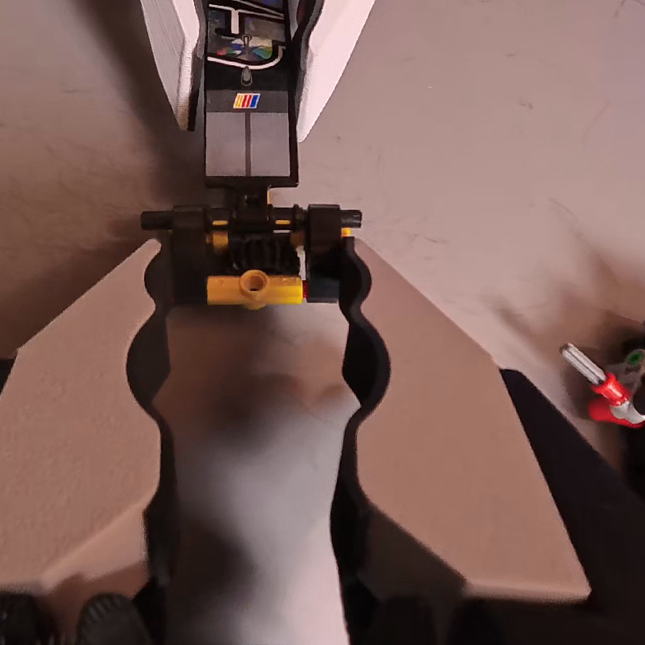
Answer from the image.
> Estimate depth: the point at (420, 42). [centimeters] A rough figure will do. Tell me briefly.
The point at (420, 42) has a depth from the camera of 22 cm.
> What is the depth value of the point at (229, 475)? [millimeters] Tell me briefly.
Measured from the camera, the point at (229, 475) is 147 mm away.
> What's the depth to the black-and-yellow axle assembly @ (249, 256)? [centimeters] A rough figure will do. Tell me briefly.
The range from the camera to the black-and-yellow axle assembly @ (249, 256) is 14 cm.
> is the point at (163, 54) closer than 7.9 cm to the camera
No
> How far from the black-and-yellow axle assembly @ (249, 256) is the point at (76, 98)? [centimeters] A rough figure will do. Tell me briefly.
The Euclidean distance from the point at (76, 98) to the black-and-yellow axle assembly @ (249, 256) measures 7 cm.
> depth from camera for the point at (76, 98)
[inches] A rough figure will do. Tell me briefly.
The depth of the point at (76, 98) is 6 in.
